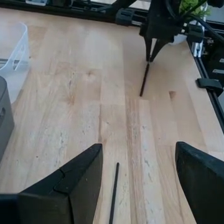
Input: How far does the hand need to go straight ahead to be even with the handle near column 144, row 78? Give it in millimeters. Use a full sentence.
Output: Only counting the approach direction, the handle near column 144, row 78 is forward of the fingertip plane by 334 mm.
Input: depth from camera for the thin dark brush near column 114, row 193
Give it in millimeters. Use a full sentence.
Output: In camera coordinates, the thin dark brush near column 114, row 193 has a depth of 273 mm.
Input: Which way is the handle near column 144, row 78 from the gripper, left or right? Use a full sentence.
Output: The handle near column 144, row 78 lies to the gripper's right.
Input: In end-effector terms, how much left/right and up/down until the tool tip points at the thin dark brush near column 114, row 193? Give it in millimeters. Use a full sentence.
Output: The horizontal and vertical correction to target the thin dark brush near column 114, row 193 is 17 mm to the left and 138 mm down.
